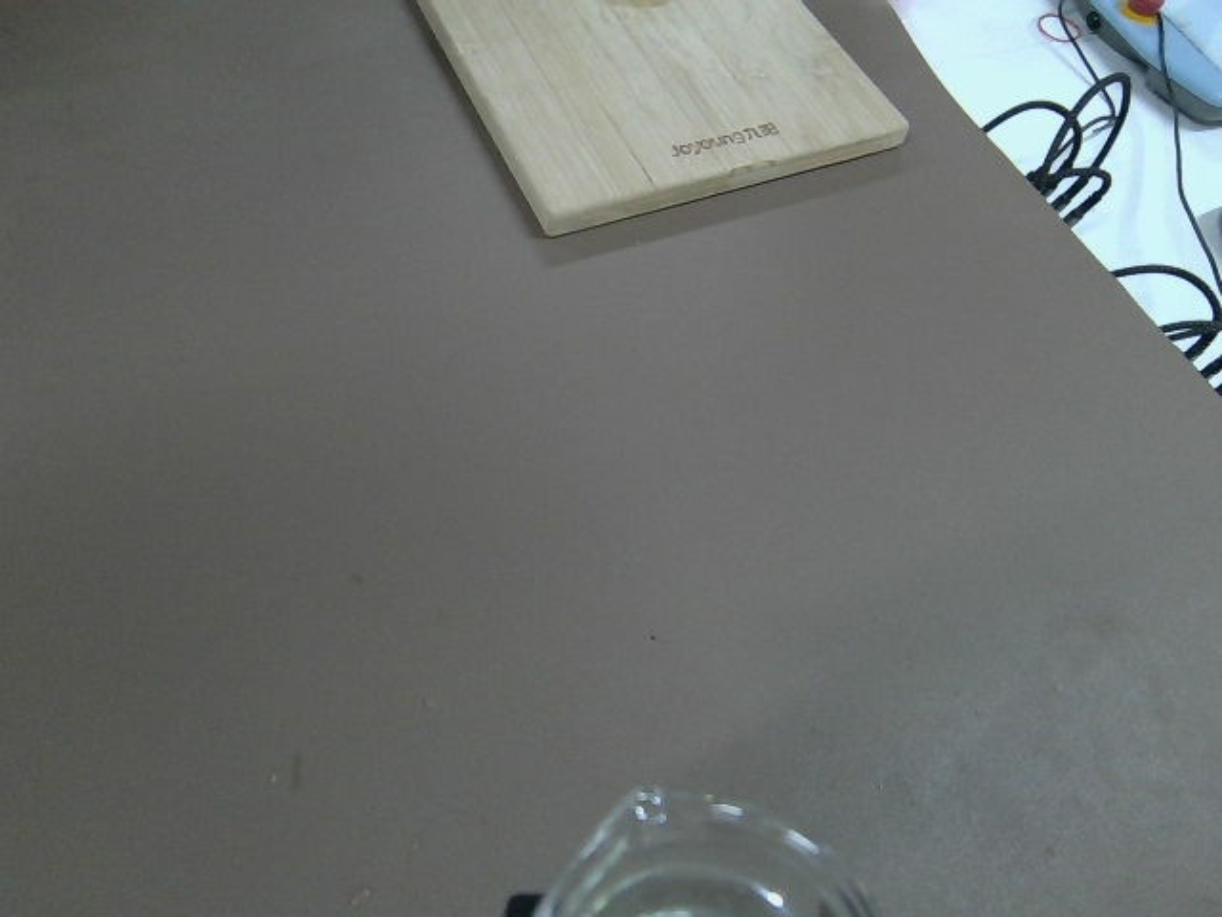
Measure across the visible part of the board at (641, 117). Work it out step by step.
Physical span ≈ 25.4 cm
Endpoints: (482, 117), (902, 117)
Apparent span = 902 - 482 = 420 px
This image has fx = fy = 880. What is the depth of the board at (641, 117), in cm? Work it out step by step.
Distance from the camera = focal length × physical span / apparent span = 880 × 25.4 / 420 = 53.2 cm
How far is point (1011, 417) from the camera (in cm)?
45.2
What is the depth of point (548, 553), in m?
0.38
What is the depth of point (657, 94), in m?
0.52
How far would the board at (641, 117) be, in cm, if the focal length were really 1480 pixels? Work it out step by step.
Distance from the camera = focal length × physical span / apparent span = 1480 × 25.4 / 420 = 89.5 cm
